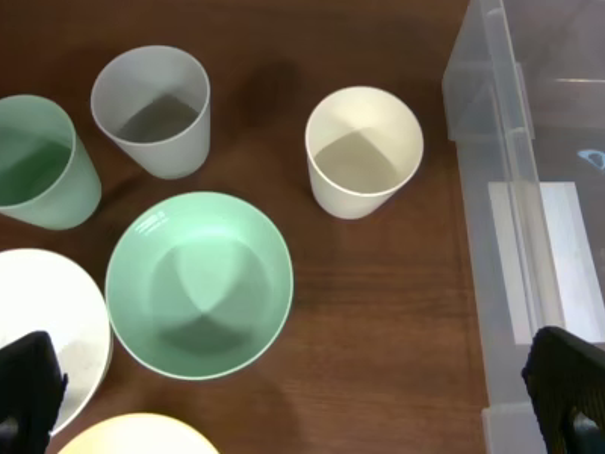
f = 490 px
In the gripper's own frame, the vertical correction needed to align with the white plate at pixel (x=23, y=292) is 14.1 centimetres down.
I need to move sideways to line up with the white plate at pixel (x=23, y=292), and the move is 18.8 centimetres left.
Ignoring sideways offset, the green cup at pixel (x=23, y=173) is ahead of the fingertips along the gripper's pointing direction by 25.8 centimetres.
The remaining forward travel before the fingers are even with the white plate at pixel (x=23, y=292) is 19.5 centimetres.
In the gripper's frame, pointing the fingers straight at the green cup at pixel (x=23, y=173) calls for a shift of 20.5 centimetres left and 8.1 centimetres down.
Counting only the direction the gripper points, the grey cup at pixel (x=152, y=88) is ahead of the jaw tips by 29.1 centimetres.
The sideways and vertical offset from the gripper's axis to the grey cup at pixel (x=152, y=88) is 11.1 centimetres left and 2.6 centimetres down.
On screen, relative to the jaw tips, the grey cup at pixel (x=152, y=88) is higher.
